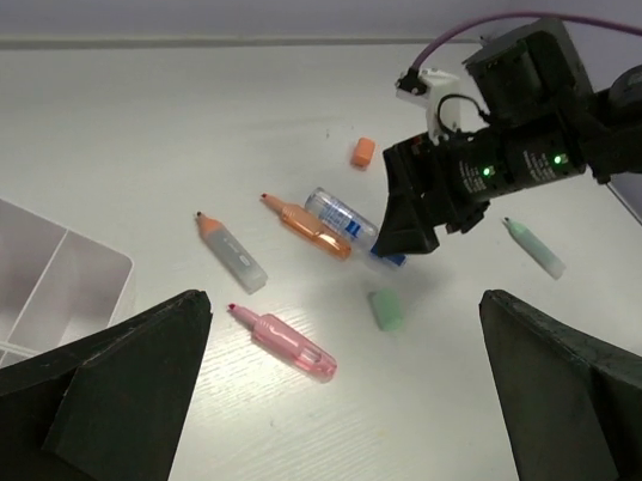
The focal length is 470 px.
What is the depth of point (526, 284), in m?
0.59
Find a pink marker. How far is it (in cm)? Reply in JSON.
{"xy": [281, 342], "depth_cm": 42.8}
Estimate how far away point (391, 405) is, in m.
0.44
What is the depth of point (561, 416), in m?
0.09
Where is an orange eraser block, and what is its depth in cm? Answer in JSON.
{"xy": [362, 152], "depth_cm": 60.7}
